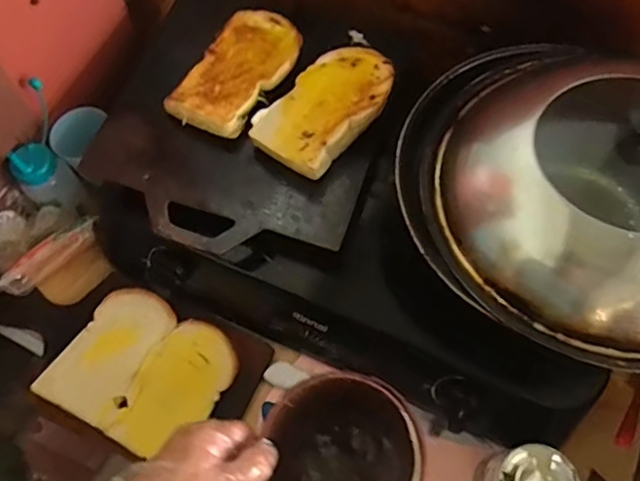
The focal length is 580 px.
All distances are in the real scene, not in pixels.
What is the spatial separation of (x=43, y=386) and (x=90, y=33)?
0.405 m

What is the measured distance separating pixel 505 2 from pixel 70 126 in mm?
530

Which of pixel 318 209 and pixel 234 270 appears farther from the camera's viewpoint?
pixel 234 270

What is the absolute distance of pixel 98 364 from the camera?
0.644 m

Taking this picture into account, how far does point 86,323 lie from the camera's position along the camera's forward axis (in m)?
0.668

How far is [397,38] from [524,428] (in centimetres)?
49.2

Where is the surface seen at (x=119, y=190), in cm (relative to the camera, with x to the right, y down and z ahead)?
(-25.4, -6.3, 73.3)

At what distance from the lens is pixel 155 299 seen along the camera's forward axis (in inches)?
26.64

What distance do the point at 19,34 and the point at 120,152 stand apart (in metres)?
0.151

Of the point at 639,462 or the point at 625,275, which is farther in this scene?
the point at 639,462

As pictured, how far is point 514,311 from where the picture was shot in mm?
473

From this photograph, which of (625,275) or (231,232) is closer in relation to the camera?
(625,275)

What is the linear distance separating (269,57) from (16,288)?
0.377m

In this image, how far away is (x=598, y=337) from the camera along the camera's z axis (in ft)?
1.468

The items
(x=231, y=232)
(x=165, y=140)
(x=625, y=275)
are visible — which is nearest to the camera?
(x=625, y=275)

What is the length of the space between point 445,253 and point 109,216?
447 millimetres

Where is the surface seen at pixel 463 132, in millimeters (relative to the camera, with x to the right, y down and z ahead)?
(135, -101, 544)

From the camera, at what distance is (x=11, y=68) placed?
1.968 ft

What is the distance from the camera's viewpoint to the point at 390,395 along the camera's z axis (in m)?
0.469

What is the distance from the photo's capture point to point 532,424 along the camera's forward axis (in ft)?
1.985

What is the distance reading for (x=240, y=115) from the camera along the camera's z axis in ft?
2.015

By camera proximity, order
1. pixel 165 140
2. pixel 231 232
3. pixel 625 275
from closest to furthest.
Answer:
pixel 625 275
pixel 231 232
pixel 165 140

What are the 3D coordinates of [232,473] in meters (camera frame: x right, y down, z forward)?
(-0.062, 0.167, 0.415)
